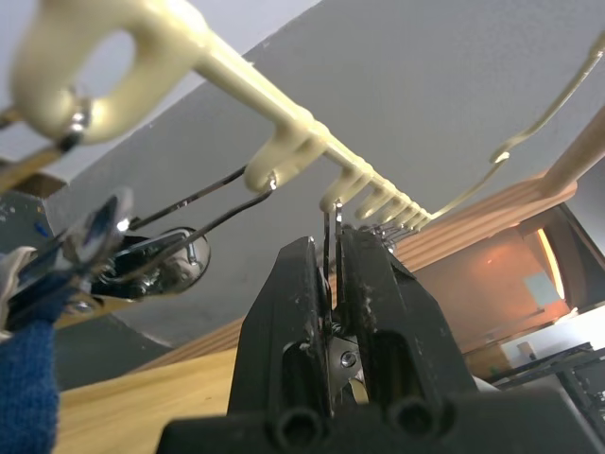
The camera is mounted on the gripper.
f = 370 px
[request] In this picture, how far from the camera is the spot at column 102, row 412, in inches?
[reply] 12.0 inches
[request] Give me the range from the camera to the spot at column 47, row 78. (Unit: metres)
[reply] 0.066 metres
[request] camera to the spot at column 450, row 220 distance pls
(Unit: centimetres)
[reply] 46.1 centimetres
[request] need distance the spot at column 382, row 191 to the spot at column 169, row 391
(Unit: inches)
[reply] 13.1 inches
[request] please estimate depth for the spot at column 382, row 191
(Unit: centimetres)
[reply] 15.8 centimetres
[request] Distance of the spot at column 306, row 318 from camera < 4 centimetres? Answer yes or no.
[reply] no
